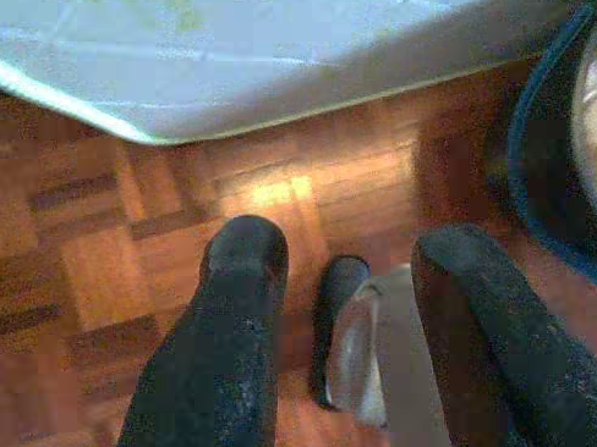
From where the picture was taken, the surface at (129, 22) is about 25 centimeters away.
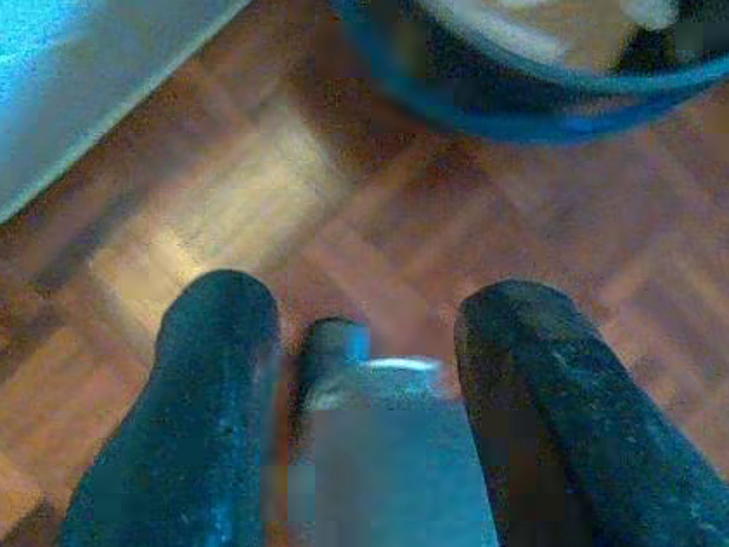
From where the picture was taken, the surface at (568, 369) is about 7 centimeters away.
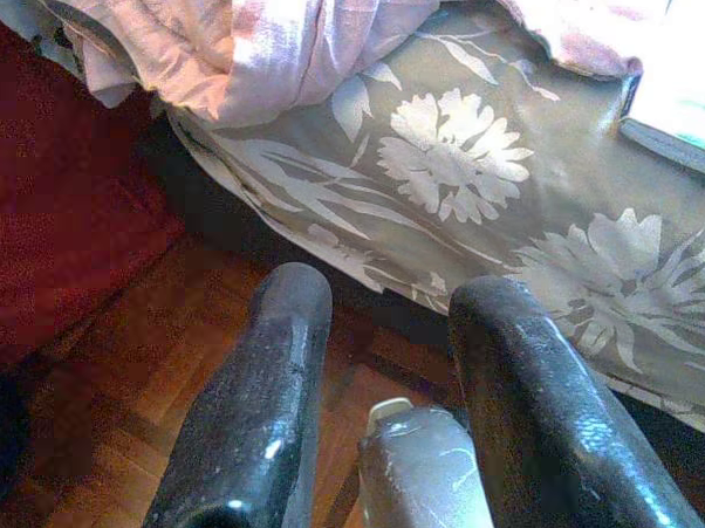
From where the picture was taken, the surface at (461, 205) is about 32 centimeters away.
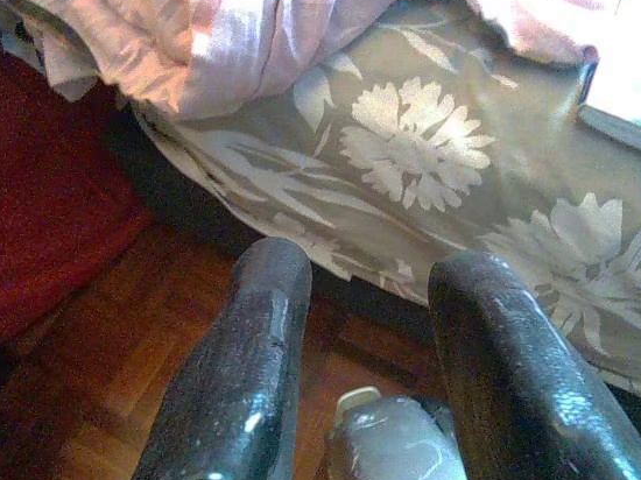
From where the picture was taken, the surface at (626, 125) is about 24 centimeters away.
